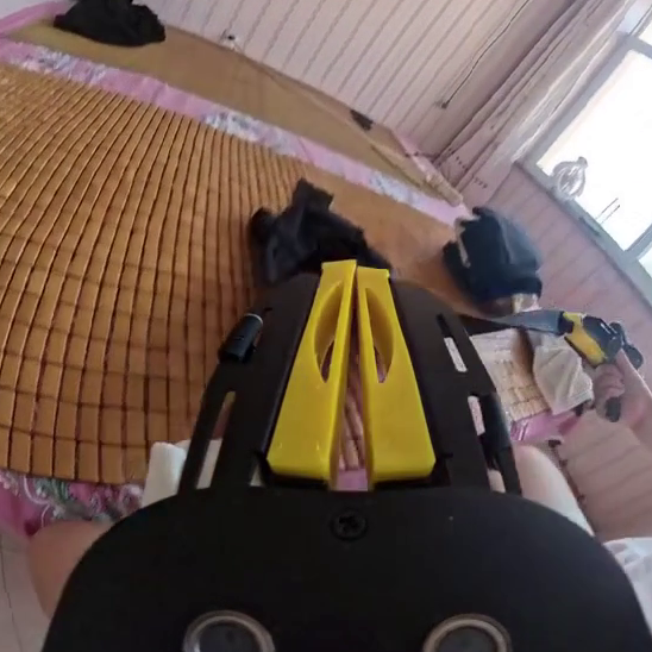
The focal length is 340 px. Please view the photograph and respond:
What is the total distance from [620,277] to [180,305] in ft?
7.426

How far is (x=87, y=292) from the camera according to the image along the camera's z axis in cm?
40.4

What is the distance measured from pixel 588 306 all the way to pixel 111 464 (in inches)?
91.24

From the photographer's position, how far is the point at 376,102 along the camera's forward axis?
196.3cm

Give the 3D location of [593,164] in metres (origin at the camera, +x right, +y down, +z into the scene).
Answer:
(1.896, -1.068, 1.700)

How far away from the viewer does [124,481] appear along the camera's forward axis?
317 millimetres

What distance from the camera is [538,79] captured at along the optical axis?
1631 mm

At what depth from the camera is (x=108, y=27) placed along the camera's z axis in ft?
2.657

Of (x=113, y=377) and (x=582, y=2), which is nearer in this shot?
(x=113, y=377)

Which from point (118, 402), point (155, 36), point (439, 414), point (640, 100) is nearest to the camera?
point (439, 414)

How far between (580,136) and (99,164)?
9.286 feet

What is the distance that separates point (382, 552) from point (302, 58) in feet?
7.450

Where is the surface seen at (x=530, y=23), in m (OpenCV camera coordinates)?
(1.458, -2.130, 1.453)

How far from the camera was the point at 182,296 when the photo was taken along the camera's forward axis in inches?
19.38

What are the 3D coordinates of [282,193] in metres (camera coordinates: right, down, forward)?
(-0.119, -0.341, 0.828)

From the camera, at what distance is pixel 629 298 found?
1.483 meters

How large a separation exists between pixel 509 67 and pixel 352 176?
1.981 meters

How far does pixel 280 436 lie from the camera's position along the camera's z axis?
0.237 feet

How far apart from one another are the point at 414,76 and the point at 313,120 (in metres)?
1.128

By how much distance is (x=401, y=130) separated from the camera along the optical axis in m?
2.184

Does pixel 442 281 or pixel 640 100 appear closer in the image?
pixel 442 281

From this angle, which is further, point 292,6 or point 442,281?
point 292,6

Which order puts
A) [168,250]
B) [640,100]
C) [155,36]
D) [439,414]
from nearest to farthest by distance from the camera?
[439,414] < [168,250] < [155,36] < [640,100]
